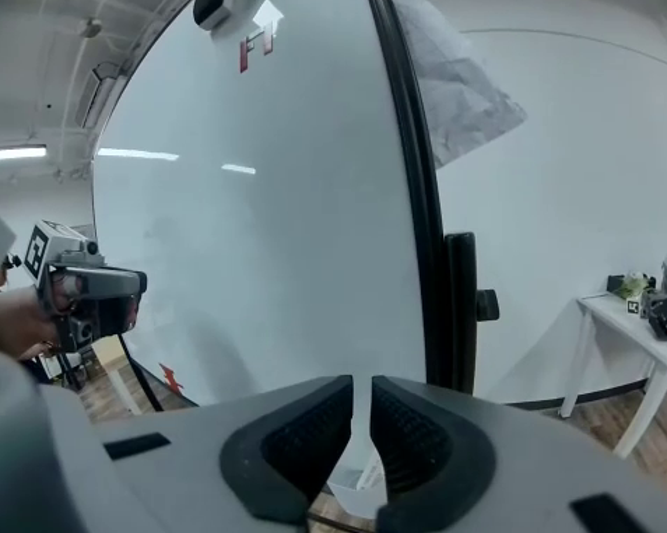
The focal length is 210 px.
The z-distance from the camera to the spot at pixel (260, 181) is 0.202 m.
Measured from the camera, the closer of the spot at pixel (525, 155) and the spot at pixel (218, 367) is the spot at pixel (525, 155).
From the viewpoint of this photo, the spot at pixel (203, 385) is 0.368 m away.
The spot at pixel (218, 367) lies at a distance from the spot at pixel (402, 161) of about 0.386 m.
